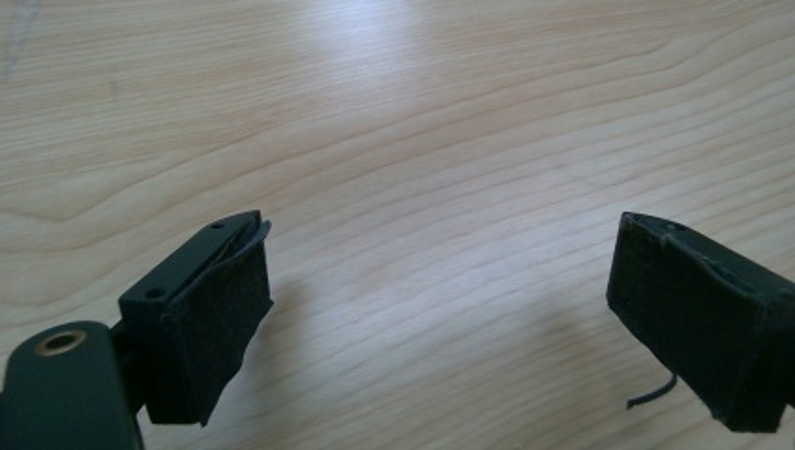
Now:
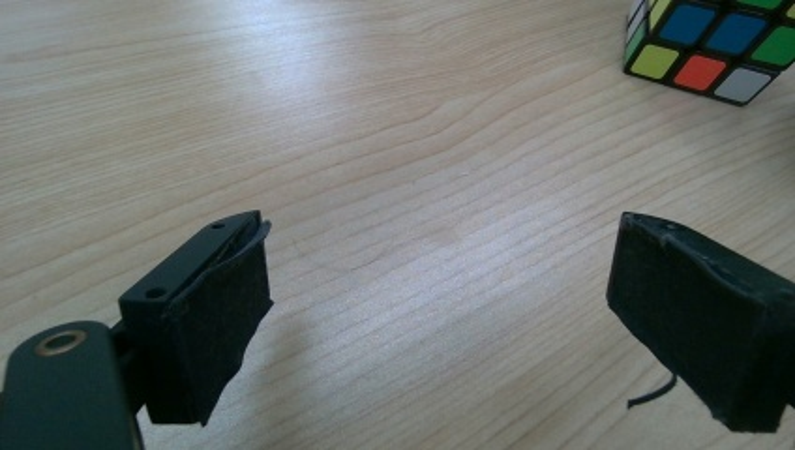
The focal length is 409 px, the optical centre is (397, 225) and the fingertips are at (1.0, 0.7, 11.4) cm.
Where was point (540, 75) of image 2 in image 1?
[775, 18]
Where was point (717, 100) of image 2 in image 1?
out of view
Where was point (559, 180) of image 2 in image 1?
out of view
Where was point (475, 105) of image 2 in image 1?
[708, 43]
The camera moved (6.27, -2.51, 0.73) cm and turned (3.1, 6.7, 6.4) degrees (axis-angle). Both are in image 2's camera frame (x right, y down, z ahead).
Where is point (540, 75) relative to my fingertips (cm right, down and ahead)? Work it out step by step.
In image 1: (775, 18)
Lens distortion: small
Without the rotation = (775, 18) rotated by (-3.1, -6.7, -6.4) degrees = (666, 28)
Disparity in x = 666 - 540 = 126 px
Pixels from centre = 666 - 397 = 269 px
Depth = (focal length * move right - pixels from centre * move ahead) / disparity = (409 * 6.27 - 269 * 0.73) / 126 = (2564.43 - 196.37) / 126 = 2368.06 / 126 = 18.8 cm
Right of the camera = (x - centre x) * depth / focal length = (540 - 397) * 18.8 / 409 = 6.6 cm
Down from the camera = (y - centre y) * depth / focal length = (75 - 225) * 18.8 / 409 = -6.9 cm
Offset = (right, down, depth) - fingertips = (6.6, -6.9, 18.8) - (1.0, 0.7, 11.4) = (5.6, -7.6, 7.4) cm
Would closing now pinch that exact spot? no
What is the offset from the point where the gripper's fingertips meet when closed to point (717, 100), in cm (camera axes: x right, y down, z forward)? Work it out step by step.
In image 1: out of view, so can't triangulate
Estimated depth: about 18.5 cm
Right of the camera: about 14.7 cm
Down from the camera: about -5.7 cm
Offset = (right, down, depth) - fingertips = (14.7, -5.7, 18.5) - (1.0, 0.7, 11.4) = (13.7, -6.4, 7.1) cm
Would closing now pinch that exact spot? no
